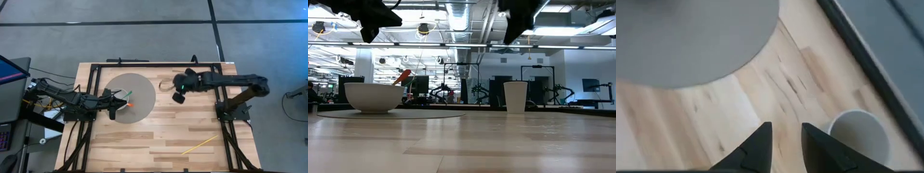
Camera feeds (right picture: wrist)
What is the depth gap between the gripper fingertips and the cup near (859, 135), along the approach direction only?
13.6 centimeters.

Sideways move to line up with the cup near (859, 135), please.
11.1 centimeters right.

